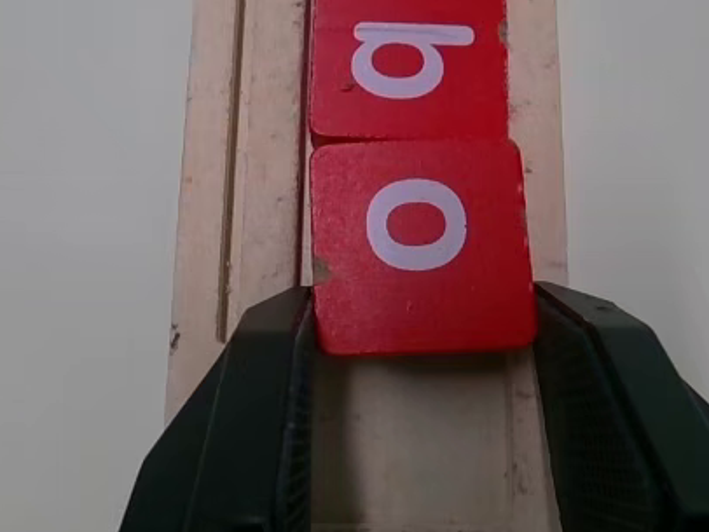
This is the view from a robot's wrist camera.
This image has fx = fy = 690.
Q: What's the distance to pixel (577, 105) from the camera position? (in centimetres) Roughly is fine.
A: About 13 centimetres from the camera.
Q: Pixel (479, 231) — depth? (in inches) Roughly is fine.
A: Approximately 4 inches.
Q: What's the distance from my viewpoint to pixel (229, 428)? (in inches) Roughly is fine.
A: 3 inches or so.
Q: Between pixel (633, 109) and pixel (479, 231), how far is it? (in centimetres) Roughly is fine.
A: It's about 5 centimetres.
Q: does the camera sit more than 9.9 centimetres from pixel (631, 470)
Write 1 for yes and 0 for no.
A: 0
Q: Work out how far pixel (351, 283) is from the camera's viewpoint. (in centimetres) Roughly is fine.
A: Roughly 9 centimetres from the viewpoint.
